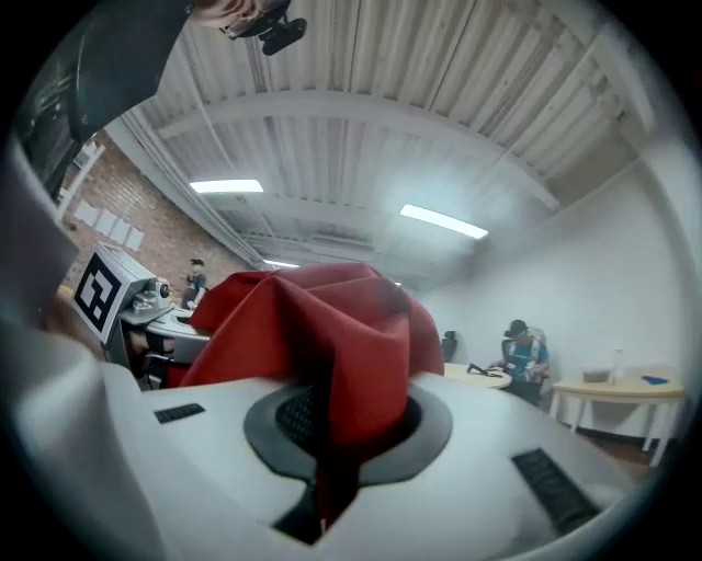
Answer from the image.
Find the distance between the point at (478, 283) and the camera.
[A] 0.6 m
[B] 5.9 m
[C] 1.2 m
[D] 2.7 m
[D] 2.7 m
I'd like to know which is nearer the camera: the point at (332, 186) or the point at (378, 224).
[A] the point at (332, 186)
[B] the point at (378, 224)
[A] the point at (332, 186)
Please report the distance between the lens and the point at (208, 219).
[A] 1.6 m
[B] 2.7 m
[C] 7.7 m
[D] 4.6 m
[B] 2.7 m
